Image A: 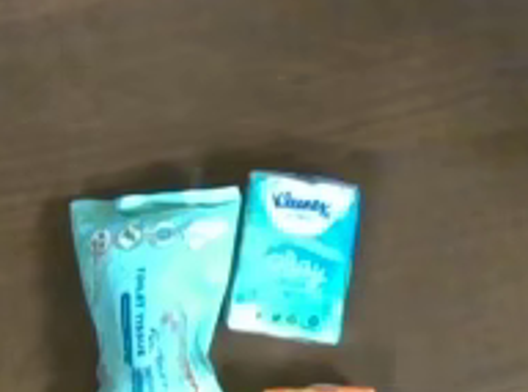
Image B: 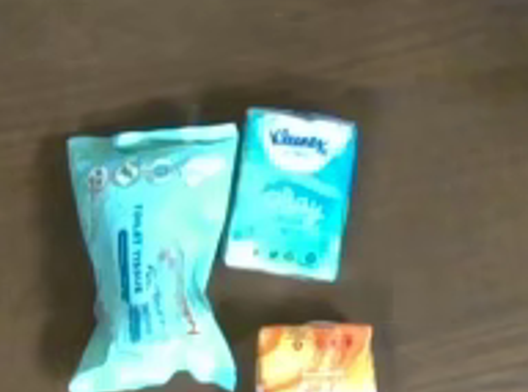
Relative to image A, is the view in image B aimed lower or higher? lower
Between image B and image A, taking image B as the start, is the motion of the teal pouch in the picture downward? yes
